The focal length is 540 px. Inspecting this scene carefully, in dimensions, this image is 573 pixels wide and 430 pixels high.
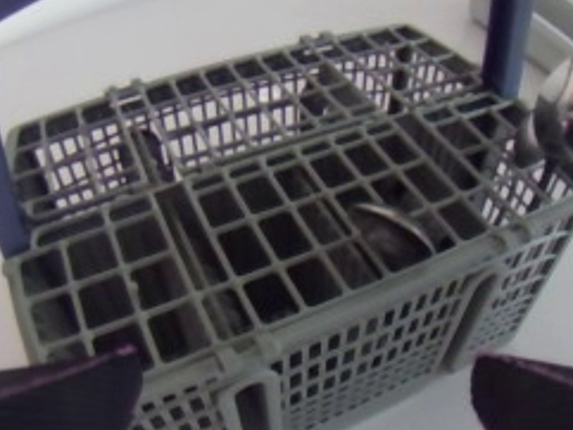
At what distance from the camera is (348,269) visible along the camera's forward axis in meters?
0.170

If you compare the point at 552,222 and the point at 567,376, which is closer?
the point at 567,376

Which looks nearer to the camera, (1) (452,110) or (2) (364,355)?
(2) (364,355)

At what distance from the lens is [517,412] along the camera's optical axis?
0.281 ft

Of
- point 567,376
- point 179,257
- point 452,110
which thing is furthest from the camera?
point 452,110

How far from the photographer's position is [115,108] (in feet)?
0.737

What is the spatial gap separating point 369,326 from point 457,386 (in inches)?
4.69

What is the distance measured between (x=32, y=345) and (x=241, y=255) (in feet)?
0.238

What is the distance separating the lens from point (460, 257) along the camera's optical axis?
0.171 metres

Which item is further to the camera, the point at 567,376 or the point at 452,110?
the point at 452,110

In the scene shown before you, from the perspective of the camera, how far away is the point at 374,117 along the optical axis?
0.216 m

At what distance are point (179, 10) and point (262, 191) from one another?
0.442 meters

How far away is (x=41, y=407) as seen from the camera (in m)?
0.068

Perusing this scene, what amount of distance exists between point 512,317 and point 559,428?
0.619 ft

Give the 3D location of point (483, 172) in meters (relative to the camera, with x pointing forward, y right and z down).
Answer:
(0.202, 0.078, -0.017)

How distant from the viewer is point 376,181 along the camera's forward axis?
0.192 meters

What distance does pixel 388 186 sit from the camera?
0.641ft

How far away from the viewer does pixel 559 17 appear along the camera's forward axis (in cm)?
50.1

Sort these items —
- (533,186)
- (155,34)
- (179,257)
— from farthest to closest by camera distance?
(155,34)
(533,186)
(179,257)

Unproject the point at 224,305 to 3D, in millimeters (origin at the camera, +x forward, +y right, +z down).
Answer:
(158, -19, 27)

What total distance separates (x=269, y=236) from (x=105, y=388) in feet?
0.318

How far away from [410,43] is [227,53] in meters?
0.266

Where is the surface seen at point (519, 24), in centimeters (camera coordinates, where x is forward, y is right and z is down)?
(20.3, 9.8, -8.1)
